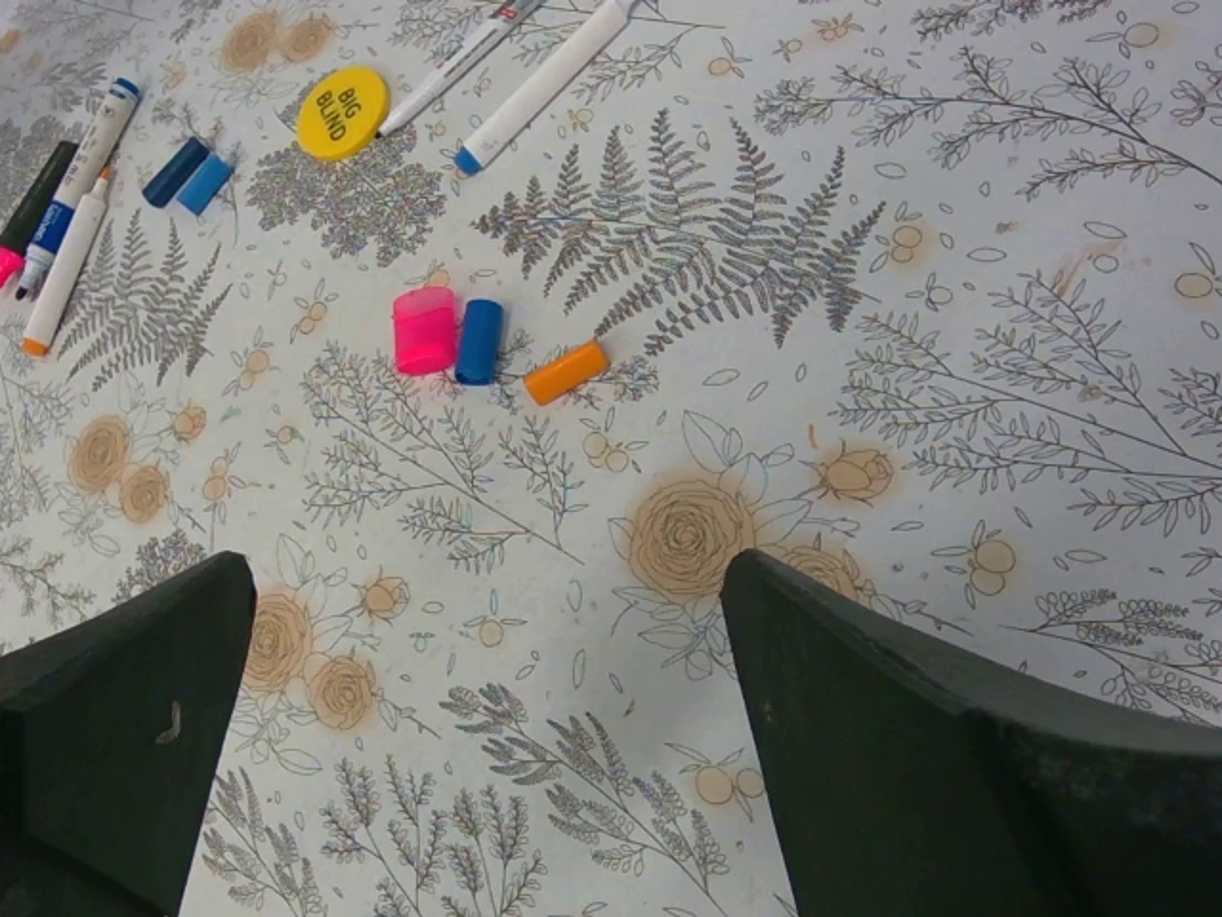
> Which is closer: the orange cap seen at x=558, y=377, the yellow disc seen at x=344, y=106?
orange cap
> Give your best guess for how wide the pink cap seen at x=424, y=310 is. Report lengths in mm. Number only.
25
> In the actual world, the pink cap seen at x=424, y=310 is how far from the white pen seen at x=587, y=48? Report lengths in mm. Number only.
136
